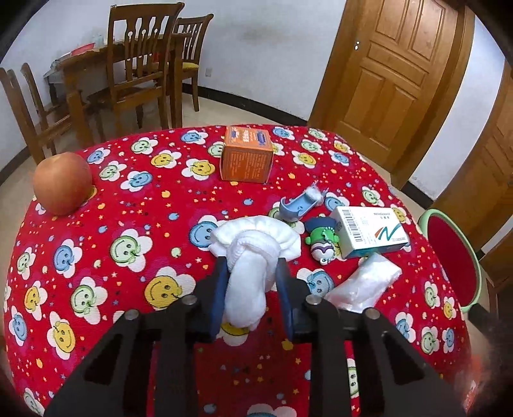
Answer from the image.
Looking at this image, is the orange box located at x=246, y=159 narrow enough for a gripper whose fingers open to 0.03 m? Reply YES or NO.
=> NO
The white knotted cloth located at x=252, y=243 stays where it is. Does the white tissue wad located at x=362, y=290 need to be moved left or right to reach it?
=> left
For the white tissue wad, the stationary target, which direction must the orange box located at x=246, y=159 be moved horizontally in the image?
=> right
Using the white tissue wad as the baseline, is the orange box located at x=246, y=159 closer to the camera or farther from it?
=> farther
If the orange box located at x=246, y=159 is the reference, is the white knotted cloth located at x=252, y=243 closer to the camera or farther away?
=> closer
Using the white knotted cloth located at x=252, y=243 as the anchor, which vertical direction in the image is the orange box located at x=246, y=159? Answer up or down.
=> up
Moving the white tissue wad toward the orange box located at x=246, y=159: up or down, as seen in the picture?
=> up
